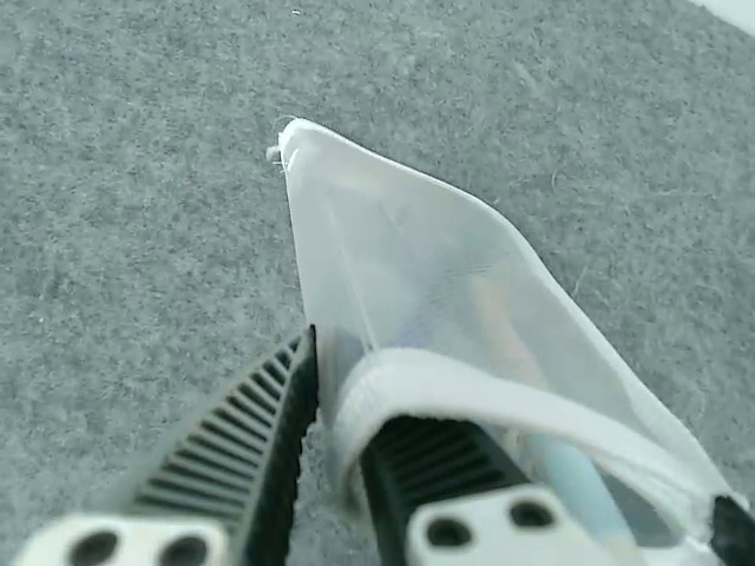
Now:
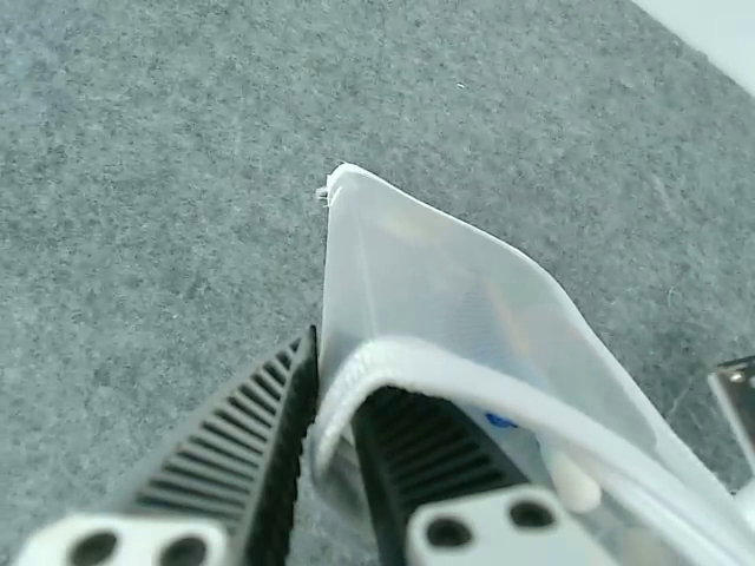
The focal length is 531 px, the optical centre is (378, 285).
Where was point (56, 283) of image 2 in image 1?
out of view
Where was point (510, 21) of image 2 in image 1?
out of view
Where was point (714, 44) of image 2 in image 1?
out of view
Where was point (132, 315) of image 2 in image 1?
out of view
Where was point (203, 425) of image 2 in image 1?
on the gripper
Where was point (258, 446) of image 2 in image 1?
on the gripper
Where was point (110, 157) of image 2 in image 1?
out of view
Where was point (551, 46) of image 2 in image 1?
out of view
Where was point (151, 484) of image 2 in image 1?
on the gripper
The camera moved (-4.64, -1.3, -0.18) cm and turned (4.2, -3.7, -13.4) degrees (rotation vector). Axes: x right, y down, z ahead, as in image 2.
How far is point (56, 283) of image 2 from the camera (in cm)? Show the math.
Same point in image 1: out of view, so can't triangulate
Estimated depth ≈ 27.0 cm
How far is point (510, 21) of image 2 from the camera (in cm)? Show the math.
Same point in image 1: out of view, so can't triangulate
Estimated depth ≈ 39.0 cm
